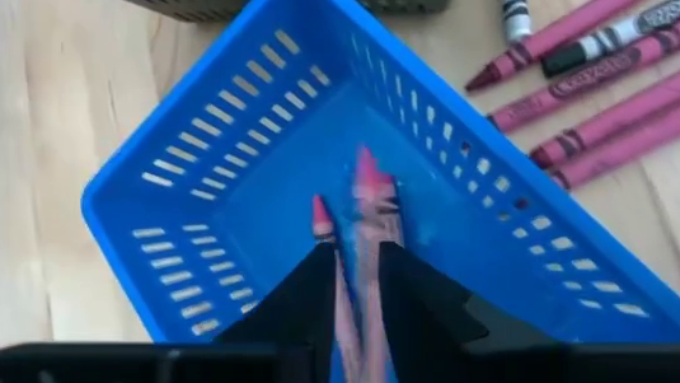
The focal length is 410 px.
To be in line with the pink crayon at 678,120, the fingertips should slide 4 in to the right.
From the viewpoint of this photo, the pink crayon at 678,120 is 5 in away.
